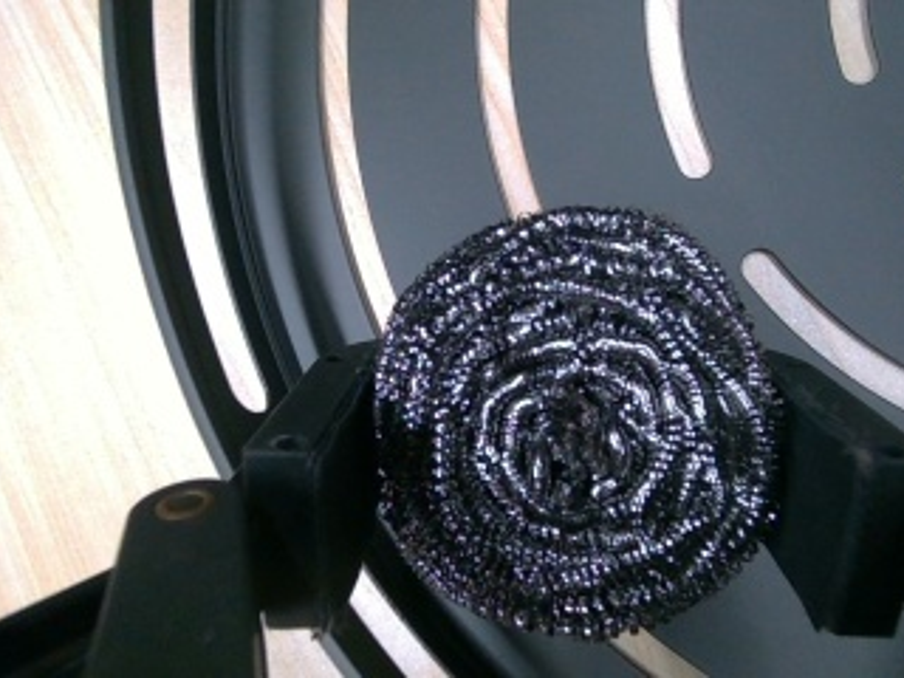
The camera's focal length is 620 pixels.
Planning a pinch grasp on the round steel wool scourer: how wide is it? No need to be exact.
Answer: Close to 4 centimeters.
